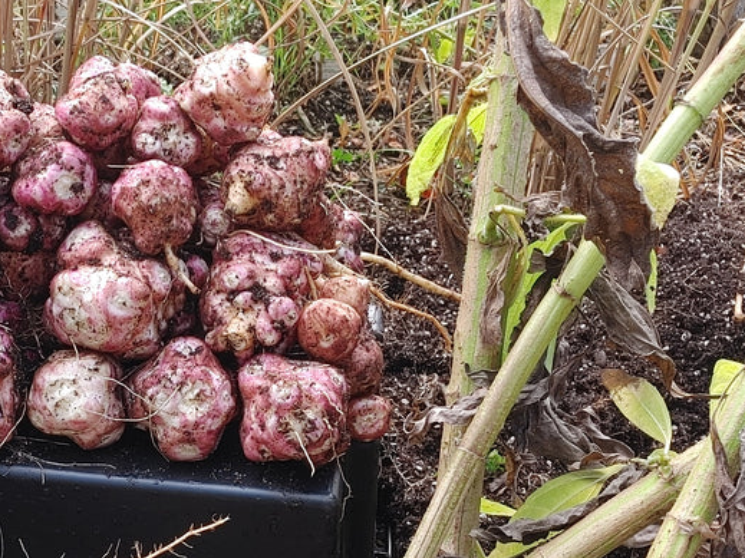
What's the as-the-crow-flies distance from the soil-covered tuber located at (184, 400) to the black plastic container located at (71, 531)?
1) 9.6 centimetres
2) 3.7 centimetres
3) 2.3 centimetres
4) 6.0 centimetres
1)
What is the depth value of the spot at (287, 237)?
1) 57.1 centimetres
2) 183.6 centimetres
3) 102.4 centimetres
3)
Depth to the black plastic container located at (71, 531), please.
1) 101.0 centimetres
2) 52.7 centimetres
1)
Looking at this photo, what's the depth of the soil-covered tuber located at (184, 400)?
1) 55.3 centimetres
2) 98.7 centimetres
2)
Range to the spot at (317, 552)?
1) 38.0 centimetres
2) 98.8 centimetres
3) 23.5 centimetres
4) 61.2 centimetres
2)
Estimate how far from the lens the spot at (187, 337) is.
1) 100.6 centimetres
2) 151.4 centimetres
1)
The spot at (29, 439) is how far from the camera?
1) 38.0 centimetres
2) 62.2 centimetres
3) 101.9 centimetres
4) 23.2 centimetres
3)
